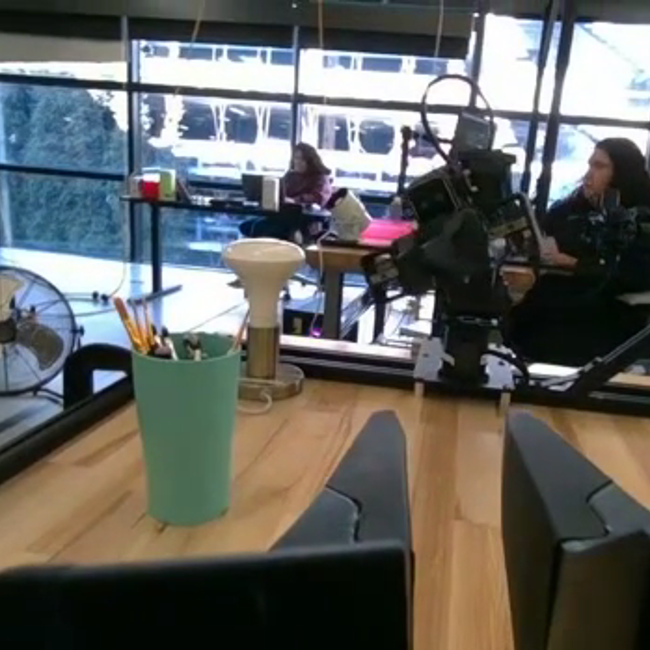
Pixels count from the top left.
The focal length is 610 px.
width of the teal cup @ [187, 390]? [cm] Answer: Roughly 6.5 centimeters.
